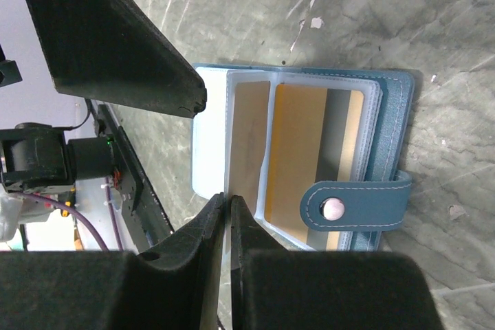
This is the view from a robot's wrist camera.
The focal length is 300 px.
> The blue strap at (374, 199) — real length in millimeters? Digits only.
47
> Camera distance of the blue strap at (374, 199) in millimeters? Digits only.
120
